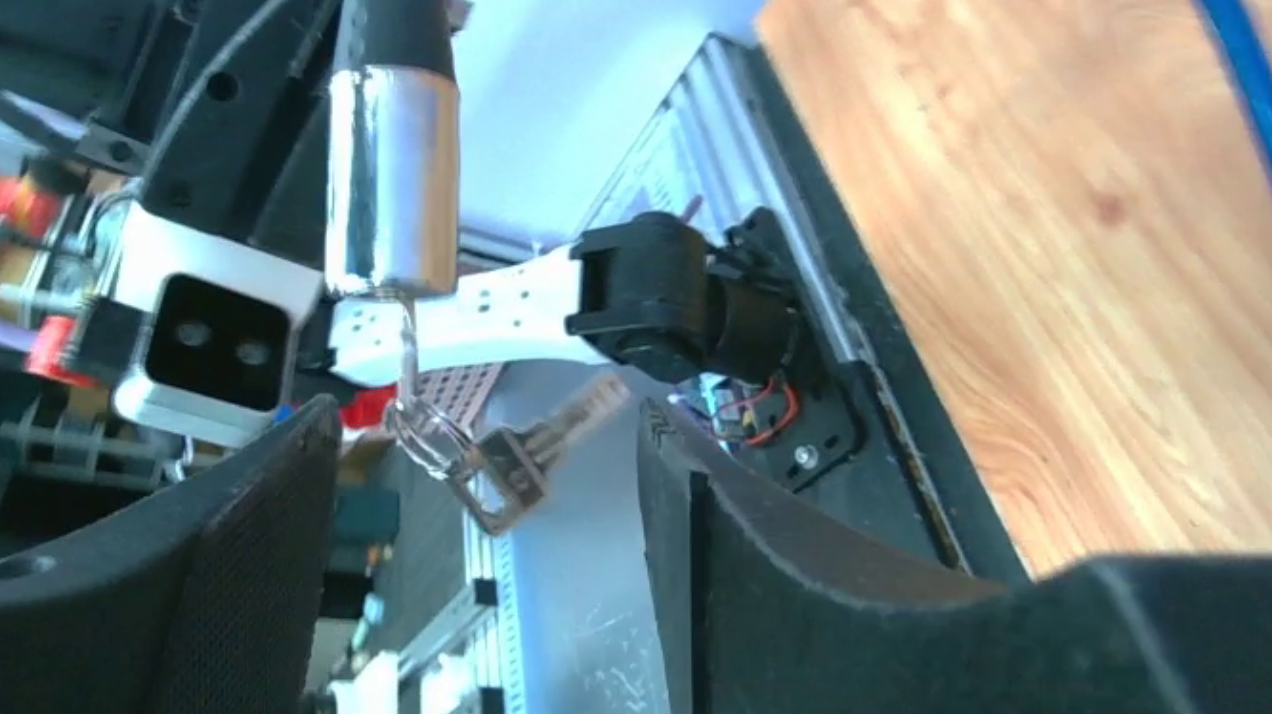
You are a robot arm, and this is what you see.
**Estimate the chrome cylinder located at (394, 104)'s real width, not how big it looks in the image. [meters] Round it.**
About 0.02 m.

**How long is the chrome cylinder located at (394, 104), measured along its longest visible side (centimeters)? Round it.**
About 4 cm.

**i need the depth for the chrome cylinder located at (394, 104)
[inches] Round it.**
About 6 in.

